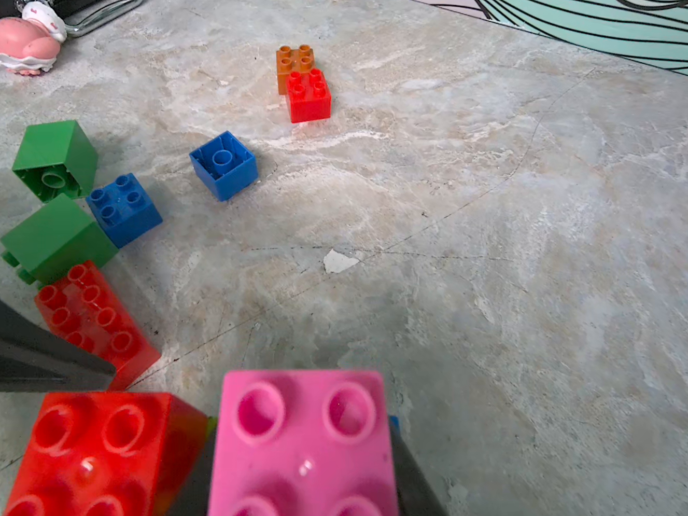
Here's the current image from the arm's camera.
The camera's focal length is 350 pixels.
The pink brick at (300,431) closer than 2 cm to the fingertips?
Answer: No.
